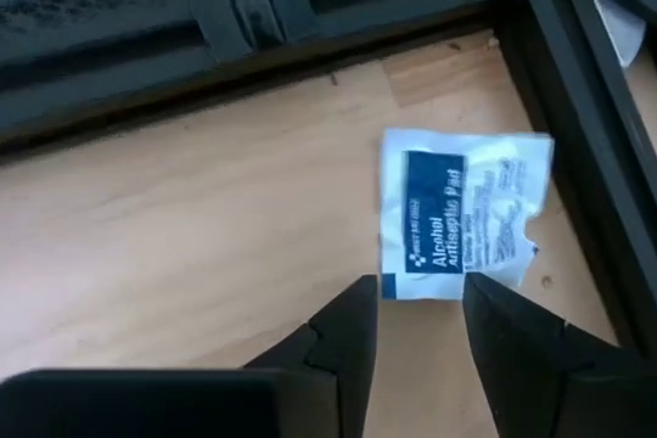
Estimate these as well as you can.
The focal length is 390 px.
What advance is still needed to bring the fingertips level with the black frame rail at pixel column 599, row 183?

1.3 cm

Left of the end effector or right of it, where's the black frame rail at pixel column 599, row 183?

right

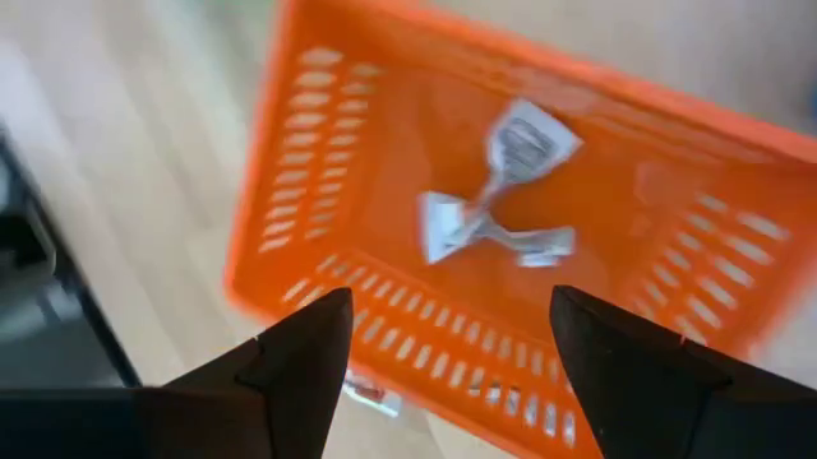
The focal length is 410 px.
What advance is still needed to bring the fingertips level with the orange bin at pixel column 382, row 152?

7.9 cm

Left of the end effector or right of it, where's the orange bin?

left

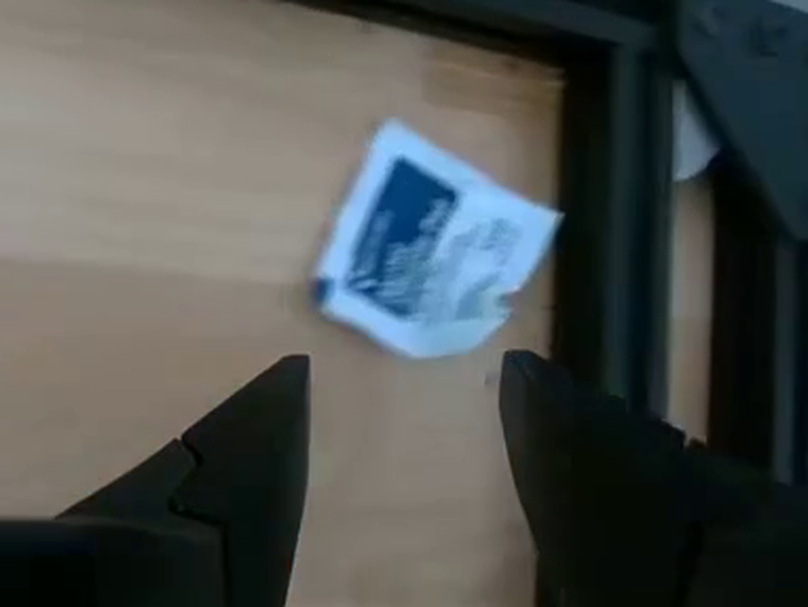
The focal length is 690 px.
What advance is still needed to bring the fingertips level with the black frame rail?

5.3 cm

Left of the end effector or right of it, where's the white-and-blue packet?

right

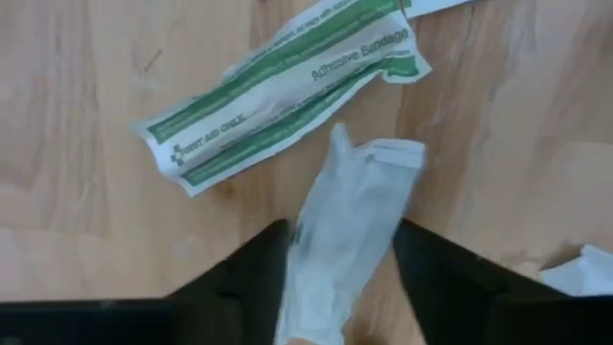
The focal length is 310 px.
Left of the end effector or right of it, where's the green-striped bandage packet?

left

